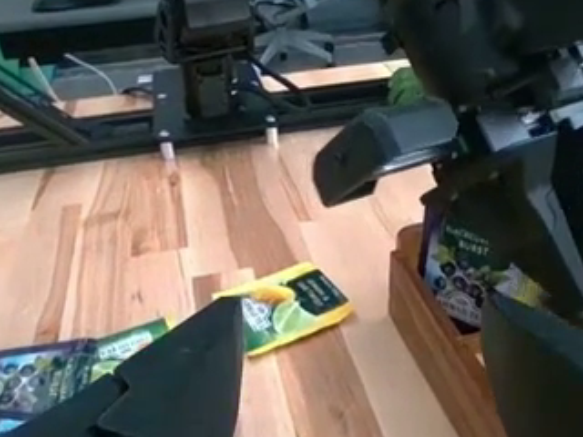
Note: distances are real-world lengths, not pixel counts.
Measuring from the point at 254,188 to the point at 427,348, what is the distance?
0.840 feet

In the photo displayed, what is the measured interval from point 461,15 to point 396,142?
0.243 ft

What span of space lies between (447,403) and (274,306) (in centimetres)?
12.9

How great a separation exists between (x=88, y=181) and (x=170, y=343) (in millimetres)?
515

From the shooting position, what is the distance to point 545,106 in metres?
0.23

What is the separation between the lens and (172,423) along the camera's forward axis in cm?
6.8

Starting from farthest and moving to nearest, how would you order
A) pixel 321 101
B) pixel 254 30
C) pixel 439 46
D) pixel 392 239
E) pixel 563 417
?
pixel 321 101 > pixel 254 30 > pixel 392 239 > pixel 439 46 > pixel 563 417

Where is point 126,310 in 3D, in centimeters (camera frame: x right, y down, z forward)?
(-11.0, 6.2, 40.3)

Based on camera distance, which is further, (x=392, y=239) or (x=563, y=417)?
(x=392, y=239)

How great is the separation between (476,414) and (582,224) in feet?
0.33

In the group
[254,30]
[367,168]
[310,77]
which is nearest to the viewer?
[367,168]

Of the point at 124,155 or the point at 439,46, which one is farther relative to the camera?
the point at 124,155

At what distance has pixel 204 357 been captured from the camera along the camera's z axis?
0.08 m

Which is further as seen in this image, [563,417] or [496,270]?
[496,270]

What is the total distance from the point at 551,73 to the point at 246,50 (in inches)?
16.12

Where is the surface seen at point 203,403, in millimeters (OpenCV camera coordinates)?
(-12, 25, 80)

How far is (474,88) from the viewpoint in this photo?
22.7cm

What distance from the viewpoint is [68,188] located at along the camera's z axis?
55.8 cm

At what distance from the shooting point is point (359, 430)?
1.008 feet

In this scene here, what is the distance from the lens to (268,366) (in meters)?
0.35

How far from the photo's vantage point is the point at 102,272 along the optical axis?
17.39 inches

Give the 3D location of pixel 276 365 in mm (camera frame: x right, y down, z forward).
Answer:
(-9, 86, 351)

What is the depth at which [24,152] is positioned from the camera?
0.59 m
